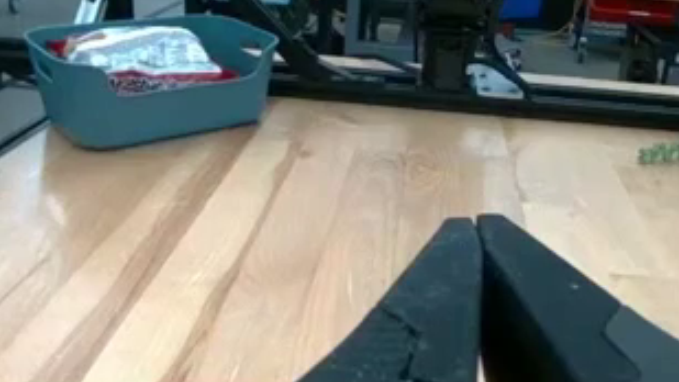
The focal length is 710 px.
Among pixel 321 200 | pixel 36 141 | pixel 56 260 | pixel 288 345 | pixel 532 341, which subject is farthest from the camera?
pixel 36 141

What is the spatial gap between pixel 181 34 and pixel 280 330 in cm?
35.8

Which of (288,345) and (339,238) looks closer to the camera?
(288,345)

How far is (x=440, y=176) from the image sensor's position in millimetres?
590

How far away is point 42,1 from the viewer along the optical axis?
4373 millimetres

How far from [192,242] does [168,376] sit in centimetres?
13.2

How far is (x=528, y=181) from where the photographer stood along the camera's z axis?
1.928 feet

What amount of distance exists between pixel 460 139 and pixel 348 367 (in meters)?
0.625

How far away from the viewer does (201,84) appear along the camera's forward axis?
62.2 centimetres

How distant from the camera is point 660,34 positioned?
9.531 ft

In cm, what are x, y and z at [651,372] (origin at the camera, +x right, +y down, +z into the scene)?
(2.7, 1.5, 6.0)

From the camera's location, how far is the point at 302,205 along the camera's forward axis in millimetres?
534

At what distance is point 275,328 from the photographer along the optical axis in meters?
0.397

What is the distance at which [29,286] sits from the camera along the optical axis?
1.397 ft

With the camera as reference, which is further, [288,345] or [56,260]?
[56,260]

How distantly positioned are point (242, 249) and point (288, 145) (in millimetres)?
184

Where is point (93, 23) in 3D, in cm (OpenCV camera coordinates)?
(-24.3, -16.8, 71.6)

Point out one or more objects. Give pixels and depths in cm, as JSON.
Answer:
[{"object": "teal bin", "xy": [146, 99], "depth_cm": 60.0}]
